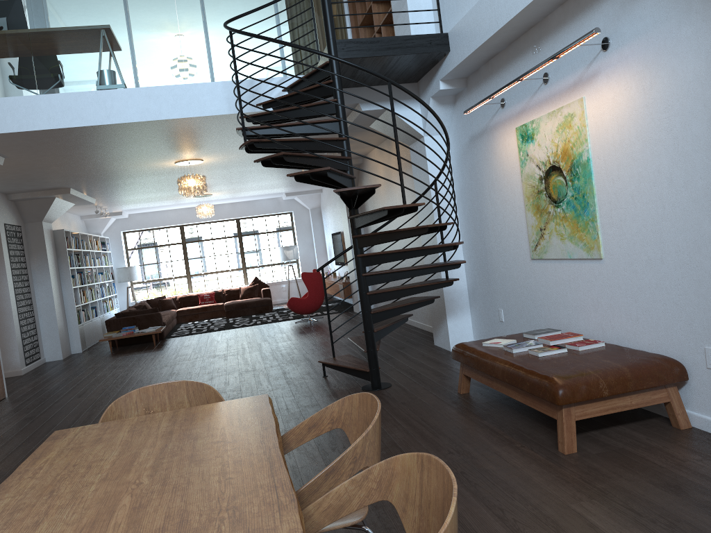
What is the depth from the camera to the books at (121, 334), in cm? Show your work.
Edges: (111, 335), (135, 332)
Actual size across the line of sight ≈ 45.2 cm
Size in pixels = √((135 − 111)² + (335 − 332)²) = 24 px
Focal length ≈ 620 px
Distance = focal length × actual size / size in pixels = 620 × 45.2 / 24 = 1167.7 cm
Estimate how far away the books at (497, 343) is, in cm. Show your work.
Edges: (482, 342), (516, 342)
Actual size across the line of sight ≈ 27.5 cm
Size in pixels = 516 − 482 = 34 px
Distance = focal length × actual size / size in pixels = 620 × 27.5 / 34 = 501.5 cm
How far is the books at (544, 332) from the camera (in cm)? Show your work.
Edges: (525, 338), (559, 329)
Actual size across the line of sight ≈ 29.6 cm
Size in pixels = √((559 − 525)² + (338 − 329)²) = 35 px
Distance = focal length × actual size / size in pixels = 620 × 29.6 / 35 = 524.3 cm
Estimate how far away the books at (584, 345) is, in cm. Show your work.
Edges: (566, 348), (604, 341)
Actual size across the line of sight ≈ 27.5 cm
Size in pixels = √((604 − 566)² + (348 − 341)²) = 39 px
Distance = focal length × actual size / size in pixels = 620 × 27.5 / 39 = 437.2 cm
